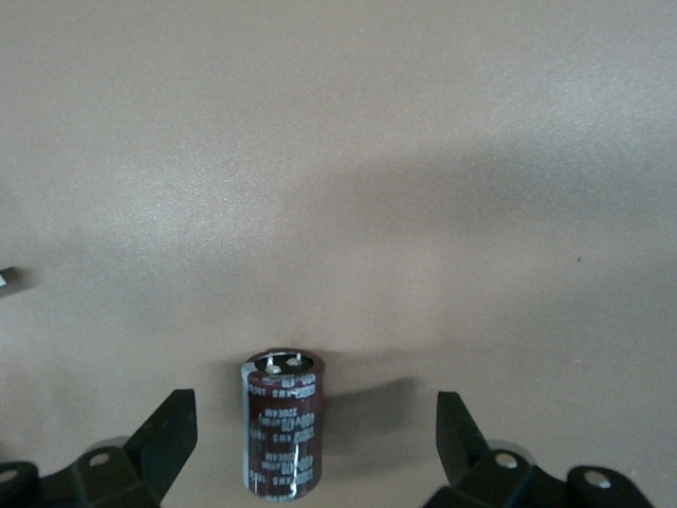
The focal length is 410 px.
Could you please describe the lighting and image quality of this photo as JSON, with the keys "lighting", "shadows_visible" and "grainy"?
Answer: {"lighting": "dim and uneven", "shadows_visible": true, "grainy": true}
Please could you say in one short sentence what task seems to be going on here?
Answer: A gripper seems to be lined up to pick up a small cylindrical component.
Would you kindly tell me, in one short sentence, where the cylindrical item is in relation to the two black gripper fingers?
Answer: It stands on the pale surface between the two black gripper fingers.
From this vantage point, how far off is the surface at column 83, row 330? [centimetres] Format: JSON
Answer: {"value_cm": 17.1}
Range to the dark brown capacitor seen at column 285, row 429? [centimetres] Format: JSON
Answer: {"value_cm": 13.9}
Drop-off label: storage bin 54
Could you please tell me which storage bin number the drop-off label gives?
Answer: Storage bin 54
Let me know the depth of the surface at column 194, row 46. [centimetres] Format: JSON
Answer: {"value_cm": 15.2}
